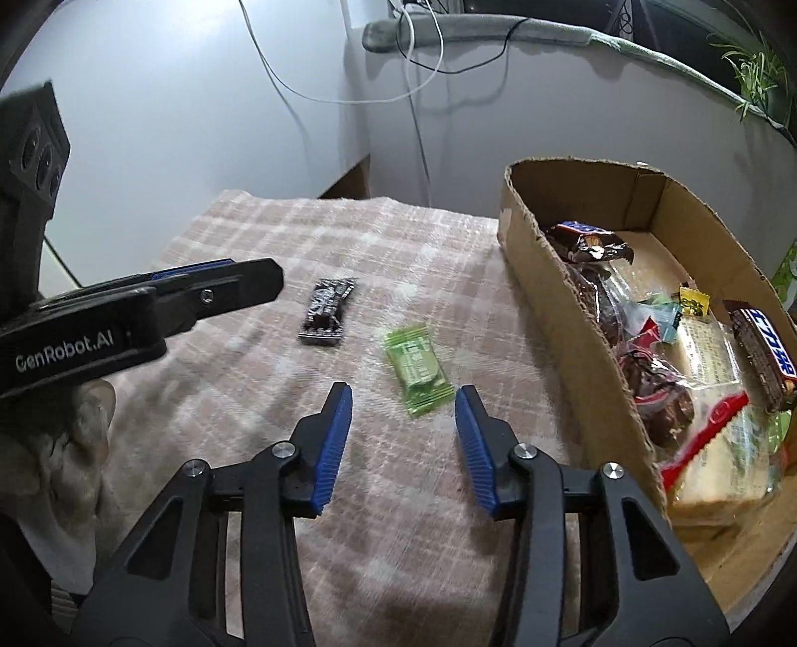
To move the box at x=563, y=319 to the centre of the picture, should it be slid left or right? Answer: Left.
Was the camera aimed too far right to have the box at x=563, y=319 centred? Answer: No.
